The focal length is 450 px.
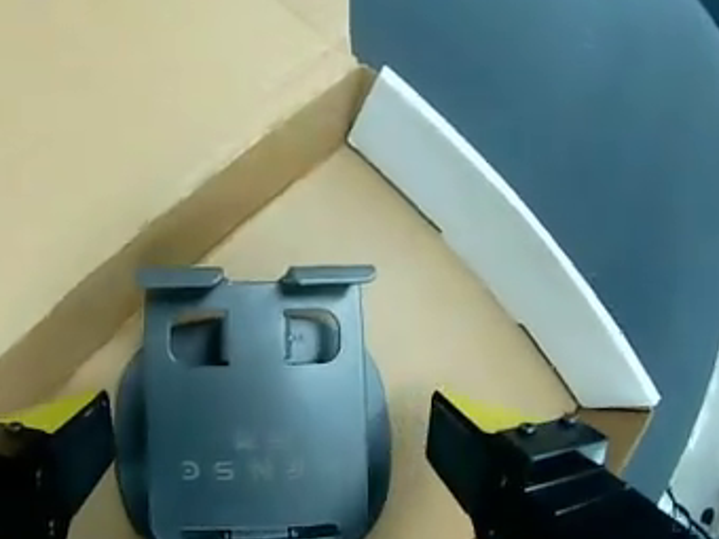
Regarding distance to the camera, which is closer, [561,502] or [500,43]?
[561,502]

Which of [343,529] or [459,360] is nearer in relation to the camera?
[343,529]

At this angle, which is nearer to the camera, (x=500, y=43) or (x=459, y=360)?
(x=459, y=360)

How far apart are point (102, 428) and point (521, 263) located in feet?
0.445

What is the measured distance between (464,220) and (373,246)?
0.106ft

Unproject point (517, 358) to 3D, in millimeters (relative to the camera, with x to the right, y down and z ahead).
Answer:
(60, 33, 158)

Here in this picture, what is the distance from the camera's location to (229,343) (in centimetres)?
11.4

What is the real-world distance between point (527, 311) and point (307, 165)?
0.308 feet

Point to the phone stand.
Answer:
(252, 474)

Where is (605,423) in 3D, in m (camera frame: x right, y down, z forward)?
(0.096, 0.058, 0.143)

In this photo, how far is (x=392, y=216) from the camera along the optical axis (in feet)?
0.509

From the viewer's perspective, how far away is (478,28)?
0.621 feet

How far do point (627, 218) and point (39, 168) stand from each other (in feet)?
0.776

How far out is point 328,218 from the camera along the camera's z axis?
0.149m

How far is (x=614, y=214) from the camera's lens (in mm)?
187

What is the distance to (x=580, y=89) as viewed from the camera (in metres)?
0.200

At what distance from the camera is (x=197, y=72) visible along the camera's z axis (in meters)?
0.109

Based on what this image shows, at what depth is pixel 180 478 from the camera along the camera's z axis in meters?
0.102
